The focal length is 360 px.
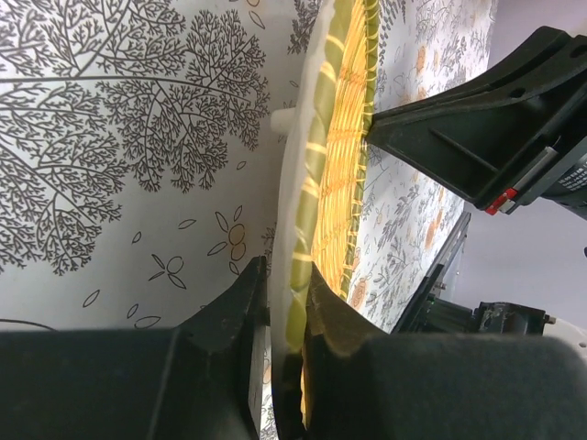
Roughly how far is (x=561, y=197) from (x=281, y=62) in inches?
8.17

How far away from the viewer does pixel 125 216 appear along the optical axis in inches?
4.17

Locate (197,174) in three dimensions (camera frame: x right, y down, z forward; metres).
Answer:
(-0.031, -0.017, 0.125)

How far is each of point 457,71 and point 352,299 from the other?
0.290 meters

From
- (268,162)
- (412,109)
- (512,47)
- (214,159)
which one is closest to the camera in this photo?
(214,159)

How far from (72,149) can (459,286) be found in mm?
847

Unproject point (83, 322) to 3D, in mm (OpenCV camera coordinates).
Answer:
(-58, 28, 102)

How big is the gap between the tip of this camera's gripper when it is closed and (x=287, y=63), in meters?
0.086

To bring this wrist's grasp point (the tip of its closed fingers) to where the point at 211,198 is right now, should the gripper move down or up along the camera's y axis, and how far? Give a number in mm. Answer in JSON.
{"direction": "up", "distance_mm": 27}

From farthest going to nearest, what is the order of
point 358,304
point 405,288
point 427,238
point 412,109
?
point 427,238
point 405,288
point 358,304
point 412,109

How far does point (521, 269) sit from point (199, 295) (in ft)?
2.481

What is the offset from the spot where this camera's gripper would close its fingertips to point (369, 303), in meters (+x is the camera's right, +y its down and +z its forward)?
(0.074, 0.053, 0.167)

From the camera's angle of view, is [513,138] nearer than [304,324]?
No

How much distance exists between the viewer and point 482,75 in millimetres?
215

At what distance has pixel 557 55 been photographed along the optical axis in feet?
0.623

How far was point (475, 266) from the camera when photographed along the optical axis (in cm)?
75.3

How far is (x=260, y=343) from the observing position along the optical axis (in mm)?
99

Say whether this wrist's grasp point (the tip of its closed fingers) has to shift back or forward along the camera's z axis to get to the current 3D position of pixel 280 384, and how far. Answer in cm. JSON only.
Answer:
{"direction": "back", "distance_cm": 6.3}

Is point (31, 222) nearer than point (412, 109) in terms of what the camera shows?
Yes

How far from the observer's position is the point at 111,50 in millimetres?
92

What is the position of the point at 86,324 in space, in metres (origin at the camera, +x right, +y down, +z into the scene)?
(-0.058, 0.029, 0.103)

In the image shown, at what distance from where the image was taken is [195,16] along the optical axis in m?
0.110

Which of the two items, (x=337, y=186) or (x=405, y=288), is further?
(x=405, y=288)

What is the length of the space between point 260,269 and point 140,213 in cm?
4.4

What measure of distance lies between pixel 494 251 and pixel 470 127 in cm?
61.7

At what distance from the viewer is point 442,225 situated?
52.6cm

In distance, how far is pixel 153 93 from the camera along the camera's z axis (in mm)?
105
